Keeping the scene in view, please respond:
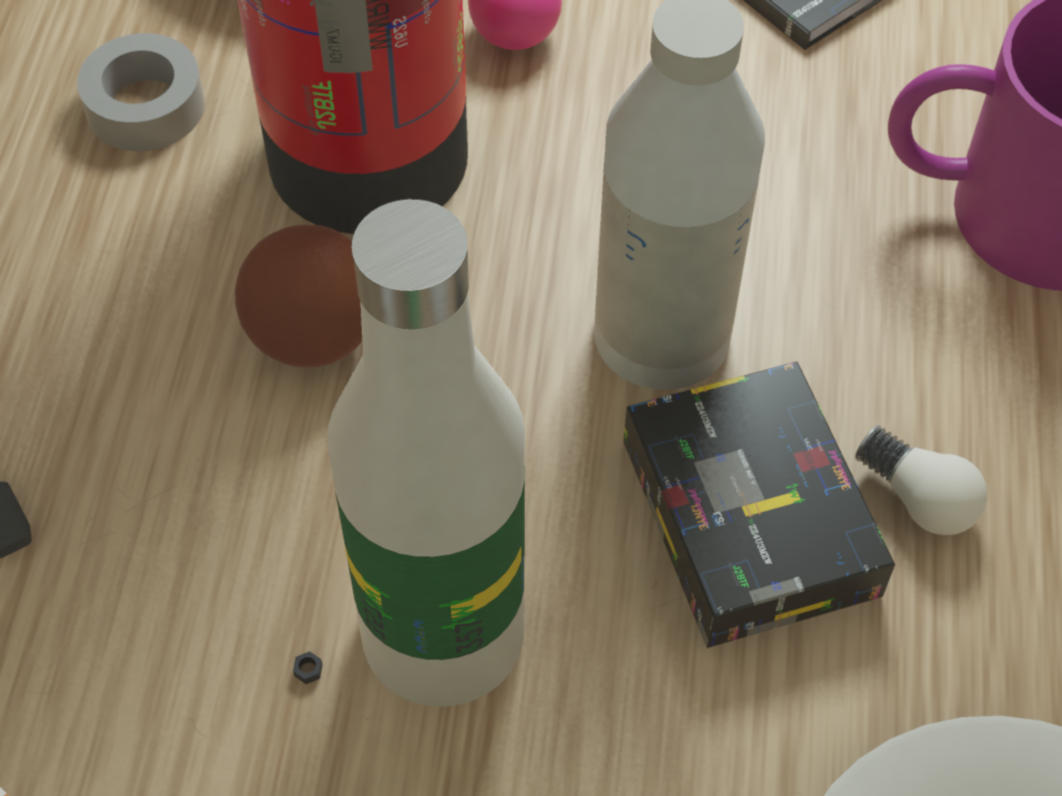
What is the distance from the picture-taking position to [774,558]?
637mm

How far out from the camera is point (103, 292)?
734mm

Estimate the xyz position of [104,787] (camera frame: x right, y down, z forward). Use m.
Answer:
(-0.149, 0.137, 0.617)

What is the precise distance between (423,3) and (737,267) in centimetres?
15.3

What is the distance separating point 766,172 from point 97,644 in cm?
34.7

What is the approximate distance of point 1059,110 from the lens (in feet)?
2.50

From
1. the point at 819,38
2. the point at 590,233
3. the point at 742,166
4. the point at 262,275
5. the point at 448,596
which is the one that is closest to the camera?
the point at 448,596

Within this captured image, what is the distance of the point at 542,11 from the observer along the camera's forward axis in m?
0.78

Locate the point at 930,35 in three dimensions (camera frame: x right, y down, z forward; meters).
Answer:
(0.185, -0.168, 0.817)

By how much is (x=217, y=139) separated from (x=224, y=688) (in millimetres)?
264

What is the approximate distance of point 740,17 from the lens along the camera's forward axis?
57.9cm

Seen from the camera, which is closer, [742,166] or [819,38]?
[742,166]

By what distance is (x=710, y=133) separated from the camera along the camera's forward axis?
0.59 metres

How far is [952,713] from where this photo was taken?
2.079 ft

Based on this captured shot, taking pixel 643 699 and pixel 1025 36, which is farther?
pixel 1025 36

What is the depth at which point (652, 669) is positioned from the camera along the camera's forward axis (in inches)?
25.30

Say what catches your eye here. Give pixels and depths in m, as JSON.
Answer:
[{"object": "ball", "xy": [301, 296], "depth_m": 0.670}, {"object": "bulb", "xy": [927, 482], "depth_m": 0.654}]

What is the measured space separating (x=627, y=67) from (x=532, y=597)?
0.27 metres
